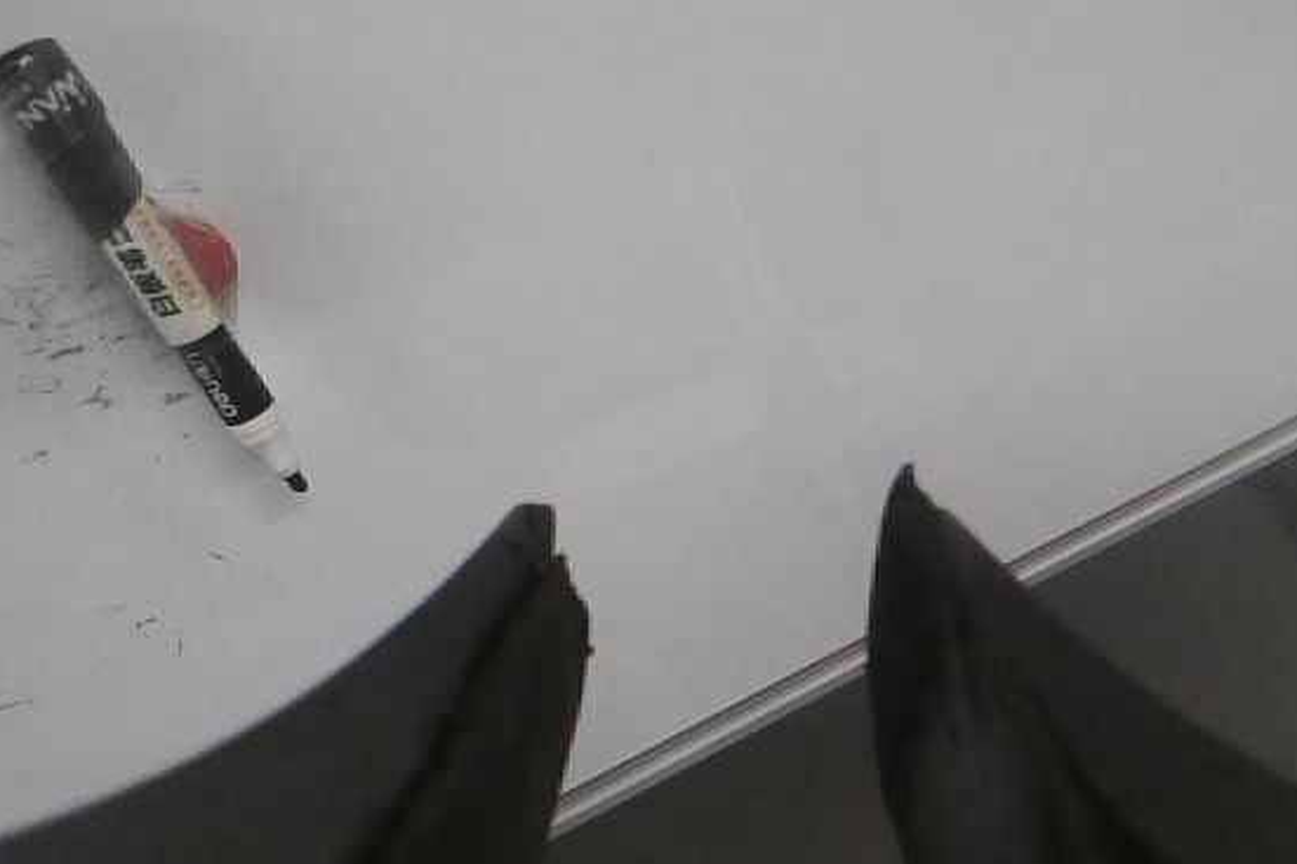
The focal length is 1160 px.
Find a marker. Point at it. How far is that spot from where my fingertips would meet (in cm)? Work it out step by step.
Where the fingertips would meet: at (727, 656), depth ≈ 11.6 cm
Marker: at (48, 97), depth ≈ 27.8 cm
Forward = object depth - fingertip depth = 27.8 - 11.6 = 16.2 cm
Right of the fingertips ≈ -16.1 cm
Down from the fingertips ≈ -8.7 cm
Total distance = sqrt(forward^2 + right^2 + down^2) = sqrt(16.2^2 + (-16.1)^2 + (-8.7)^2) = 24.4 cm
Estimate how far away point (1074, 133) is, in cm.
41.5
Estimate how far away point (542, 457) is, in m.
0.39
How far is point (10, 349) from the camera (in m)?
0.32
